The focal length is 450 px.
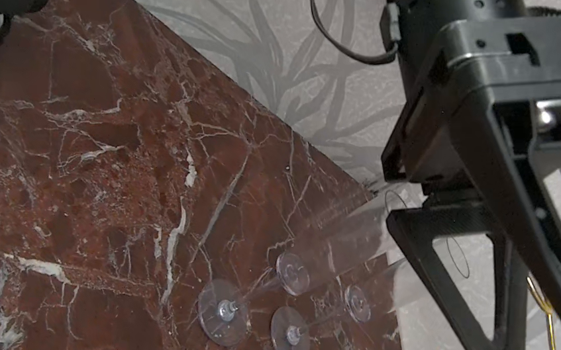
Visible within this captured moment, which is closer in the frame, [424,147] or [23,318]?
[424,147]

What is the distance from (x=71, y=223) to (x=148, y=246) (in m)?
0.081

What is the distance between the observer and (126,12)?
2.051 ft

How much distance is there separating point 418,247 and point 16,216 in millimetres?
353

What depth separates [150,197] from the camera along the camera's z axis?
52.1 centimetres

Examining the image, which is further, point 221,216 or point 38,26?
point 221,216

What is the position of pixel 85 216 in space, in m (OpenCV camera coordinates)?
(-0.184, 0.036, 0.452)

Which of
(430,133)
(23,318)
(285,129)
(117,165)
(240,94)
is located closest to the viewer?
(430,133)

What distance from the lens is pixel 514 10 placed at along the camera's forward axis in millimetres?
165

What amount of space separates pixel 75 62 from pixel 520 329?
50.7cm

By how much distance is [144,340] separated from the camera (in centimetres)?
44.2

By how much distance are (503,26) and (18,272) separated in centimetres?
39.8

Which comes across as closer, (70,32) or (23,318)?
(23,318)

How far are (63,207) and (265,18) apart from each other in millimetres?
441

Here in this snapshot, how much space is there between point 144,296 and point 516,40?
1.364 ft

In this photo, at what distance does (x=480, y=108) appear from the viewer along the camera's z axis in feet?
0.388

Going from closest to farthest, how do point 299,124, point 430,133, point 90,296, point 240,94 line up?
point 430,133, point 90,296, point 240,94, point 299,124

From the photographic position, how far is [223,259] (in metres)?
0.560

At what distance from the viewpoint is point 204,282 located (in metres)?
0.524

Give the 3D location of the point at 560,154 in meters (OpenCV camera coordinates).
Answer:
(0.084, -0.006, 0.126)

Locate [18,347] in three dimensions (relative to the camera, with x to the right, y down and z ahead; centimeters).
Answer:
(-19.6, 12.2, 36.8)

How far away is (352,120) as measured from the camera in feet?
2.949

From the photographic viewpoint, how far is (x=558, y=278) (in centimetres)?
11.5
